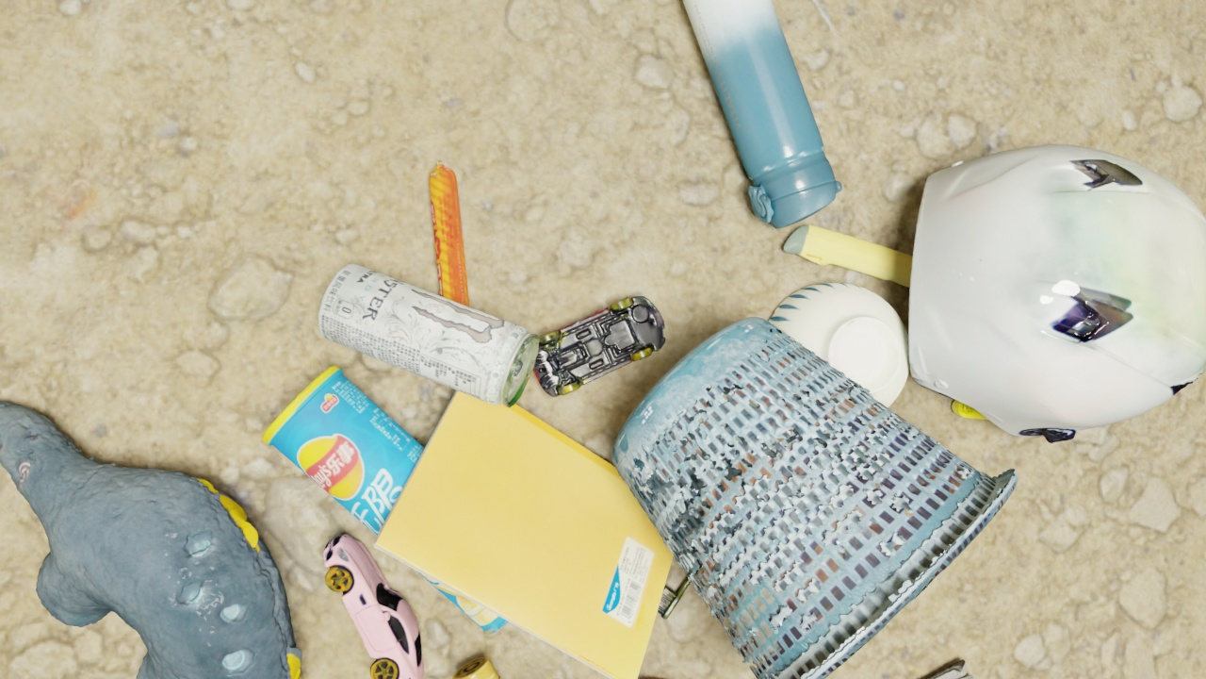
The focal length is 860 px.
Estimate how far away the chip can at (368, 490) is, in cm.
61.4
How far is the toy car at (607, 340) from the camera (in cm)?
65.8
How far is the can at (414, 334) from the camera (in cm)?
60.7
